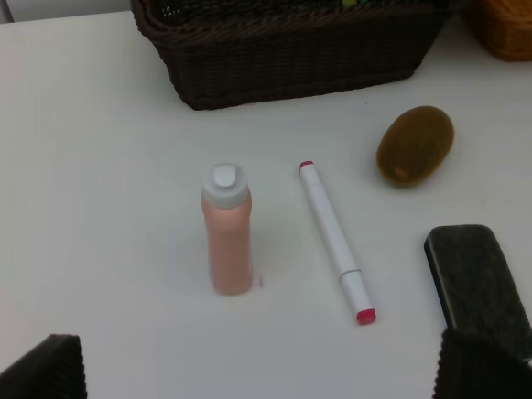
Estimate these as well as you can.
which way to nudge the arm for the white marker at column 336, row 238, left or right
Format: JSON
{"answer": "right"}
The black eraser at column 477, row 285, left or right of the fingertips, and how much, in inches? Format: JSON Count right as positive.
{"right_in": 7}
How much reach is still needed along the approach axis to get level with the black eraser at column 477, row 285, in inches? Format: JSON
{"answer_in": 10}
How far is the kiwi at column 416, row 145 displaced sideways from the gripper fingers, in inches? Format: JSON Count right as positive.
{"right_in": 6}
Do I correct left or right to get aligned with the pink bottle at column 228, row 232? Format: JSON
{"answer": "left"}
